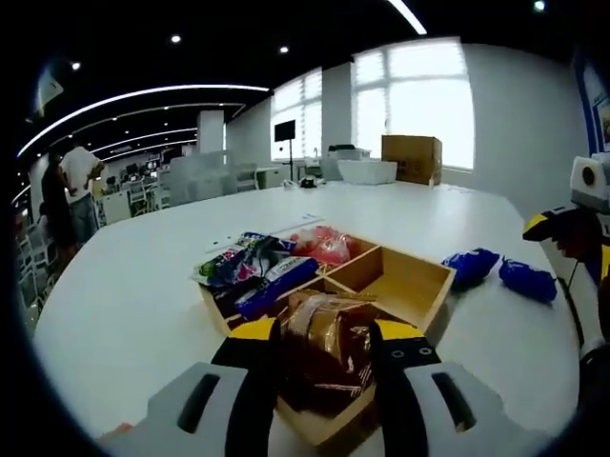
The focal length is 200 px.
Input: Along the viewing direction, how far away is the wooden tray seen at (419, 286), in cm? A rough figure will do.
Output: around 21 centimetres
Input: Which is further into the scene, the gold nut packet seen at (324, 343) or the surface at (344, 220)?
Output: the surface at (344, 220)
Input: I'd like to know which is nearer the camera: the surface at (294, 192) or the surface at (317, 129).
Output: the surface at (294, 192)
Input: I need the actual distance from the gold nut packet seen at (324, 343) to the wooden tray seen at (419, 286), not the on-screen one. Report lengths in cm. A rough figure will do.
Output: around 17 centimetres
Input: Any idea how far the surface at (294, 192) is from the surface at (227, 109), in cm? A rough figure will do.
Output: around 584 centimetres
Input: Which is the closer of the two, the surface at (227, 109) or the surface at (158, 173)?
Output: the surface at (158, 173)
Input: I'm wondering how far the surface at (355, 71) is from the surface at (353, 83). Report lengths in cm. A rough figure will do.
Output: around 24 centimetres
